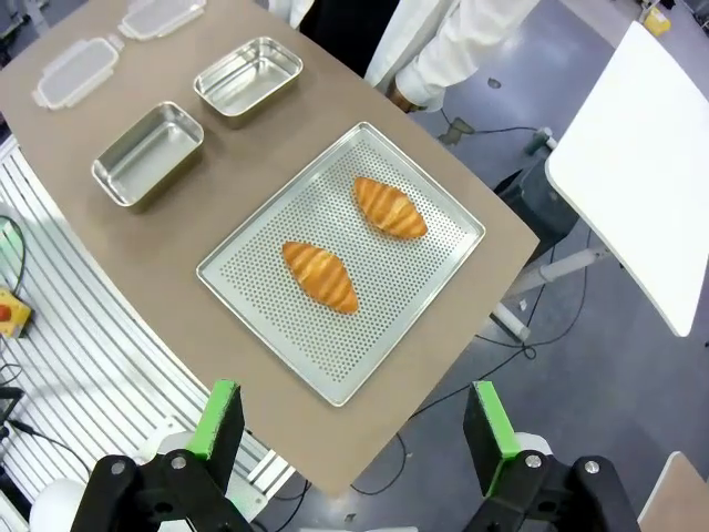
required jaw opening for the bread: 7 centimetres.
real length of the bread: 14 centimetres.
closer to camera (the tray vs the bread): The bread.
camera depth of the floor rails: 65 centimetres.
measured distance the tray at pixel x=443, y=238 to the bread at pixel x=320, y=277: 24 centimetres.
